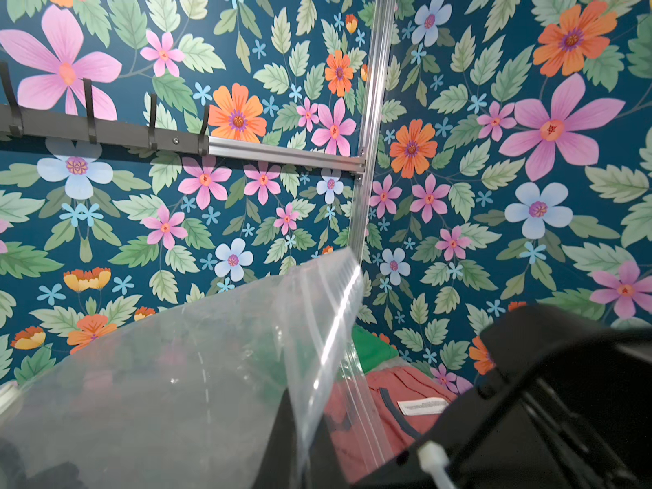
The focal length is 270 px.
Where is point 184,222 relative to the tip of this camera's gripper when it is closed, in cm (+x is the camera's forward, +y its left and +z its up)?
(38.9, 25.5, 8.9)

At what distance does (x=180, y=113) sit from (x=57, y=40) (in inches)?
6.26

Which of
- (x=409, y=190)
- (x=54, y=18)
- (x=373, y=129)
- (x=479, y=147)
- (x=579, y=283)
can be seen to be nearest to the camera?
(x=54, y=18)

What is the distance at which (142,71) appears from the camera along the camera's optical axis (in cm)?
39.3

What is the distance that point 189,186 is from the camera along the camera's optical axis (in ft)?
1.562

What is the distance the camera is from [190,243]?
499 mm

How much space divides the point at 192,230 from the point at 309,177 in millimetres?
278

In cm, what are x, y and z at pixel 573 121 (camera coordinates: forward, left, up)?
(43.6, -36.4, 17.1)

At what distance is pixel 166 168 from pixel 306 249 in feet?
1.123

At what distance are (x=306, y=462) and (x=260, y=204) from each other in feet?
1.768

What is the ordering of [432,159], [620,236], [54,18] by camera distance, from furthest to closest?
[432,159] → [620,236] → [54,18]

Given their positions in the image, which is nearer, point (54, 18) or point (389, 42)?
point (54, 18)

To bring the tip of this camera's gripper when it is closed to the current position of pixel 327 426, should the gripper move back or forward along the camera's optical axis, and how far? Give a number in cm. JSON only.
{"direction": "back", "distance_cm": 2.0}

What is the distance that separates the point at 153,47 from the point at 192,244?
30.0cm

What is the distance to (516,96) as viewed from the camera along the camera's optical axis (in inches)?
18.99

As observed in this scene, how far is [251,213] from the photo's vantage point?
1.845ft

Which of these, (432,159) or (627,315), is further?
(432,159)

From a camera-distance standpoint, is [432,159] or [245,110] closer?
[245,110]

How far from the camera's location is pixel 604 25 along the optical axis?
40.5cm

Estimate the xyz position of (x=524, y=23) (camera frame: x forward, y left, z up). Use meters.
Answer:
(0.466, -0.315, 0.333)

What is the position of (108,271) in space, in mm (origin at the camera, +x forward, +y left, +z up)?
(425, 363, -41)

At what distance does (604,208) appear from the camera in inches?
16.61

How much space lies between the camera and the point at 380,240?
2.300ft

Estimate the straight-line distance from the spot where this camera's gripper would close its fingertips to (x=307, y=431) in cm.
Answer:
2.2

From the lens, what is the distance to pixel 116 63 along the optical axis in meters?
0.372

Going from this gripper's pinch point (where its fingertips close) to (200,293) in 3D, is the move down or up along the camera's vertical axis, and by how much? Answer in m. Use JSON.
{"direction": "down", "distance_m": 0.041}

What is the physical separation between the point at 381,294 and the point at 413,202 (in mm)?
229
